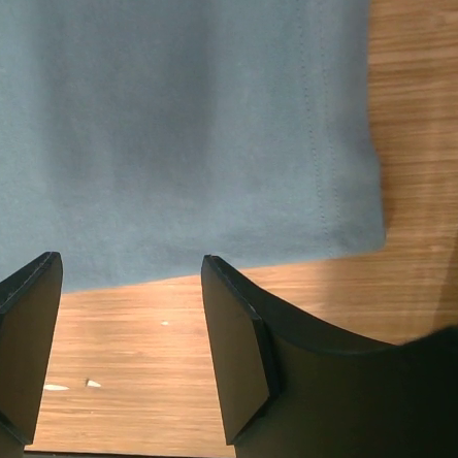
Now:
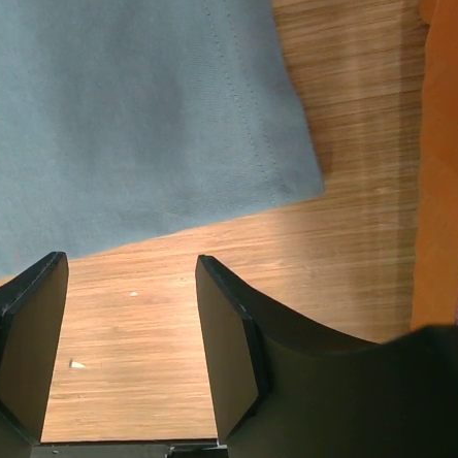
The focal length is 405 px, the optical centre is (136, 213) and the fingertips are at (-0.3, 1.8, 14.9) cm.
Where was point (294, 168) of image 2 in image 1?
[357, 223]
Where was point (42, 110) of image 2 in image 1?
[105, 141]
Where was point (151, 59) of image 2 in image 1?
[231, 103]
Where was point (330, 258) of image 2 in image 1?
[371, 305]
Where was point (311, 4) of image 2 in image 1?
[406, 65]
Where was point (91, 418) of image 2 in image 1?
[98, 432]
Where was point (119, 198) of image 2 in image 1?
[169, 233]
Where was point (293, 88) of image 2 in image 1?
[373, 143]
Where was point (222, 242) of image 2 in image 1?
[265, 282]
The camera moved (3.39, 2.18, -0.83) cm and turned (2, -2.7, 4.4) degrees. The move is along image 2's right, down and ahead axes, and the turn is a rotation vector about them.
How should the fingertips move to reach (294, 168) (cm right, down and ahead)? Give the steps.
Match in image 1: (357, 223)
Lens distortion: small
Corrected for the turn = (357, 223) rotated by (-2, 2.7, -4.4) degrees = (383, 219)
Shift in x = 383 - 294 = 89 px
Pixels from centre = 383 - 136 = 247 px
Depth = (focal length * move right - pixels from centre * move ahead) / shift = (405 * 3.39 - 247 * (-0.83)) / 89 = (1372.95 - (-205.01)) / 89 = 1577.96 / 89 = 17.7 cm
Right of the camera = (x - centre x) * depth / focal length = (294 - 136) * 17.7 / 405 = 6.9 cm
Down from the camera = (y - centre y) * depth / focal length = (168 - 213) * 17.7 / 405 = -2.0 cm
From the fingertips = (right, down, depth) - fingertips = (6.9, -2.0, 17.7) - (-0.3, 1.8, 14.9) = (7.2, -3.8, 2.8) cm
Between the fingers? no
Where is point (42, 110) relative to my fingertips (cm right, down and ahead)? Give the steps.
Match in image 1: (105, 141)
Lens distortion: small
Corrected for the turn = (105, 141) rotated by (-2, 2.7, -4.4) degrees = (119, 158)
Shift in x = 119 - 42 = 77 px
Pixels from centre = 119 - 136 = -17 px
Depth = (focal length * move right - pixels from centre * move ahead) / shift = (405 * 3.39 - (-17) * (-0.83)) / 77 = (1372.95 - 14.11) / 77 = 1358.84 / 77 = 17.6 cm
Right of the camera = (x - centre x) * depth / focal length = (42 - 136) * 17.6 / 405 = -4.1 cm
Down from the camera = (y - centre y) * depth / focal length = (110 - 213) * 17.6 / 405 = -4.5 cm
From the fingertips = (right, down, depth) - fingertips = (-4.1, -4.5, 17.6) - (-0.3, 1.8, 14.9) = (-3.8, -6.3, 2.7) cm
Between the fingers? no
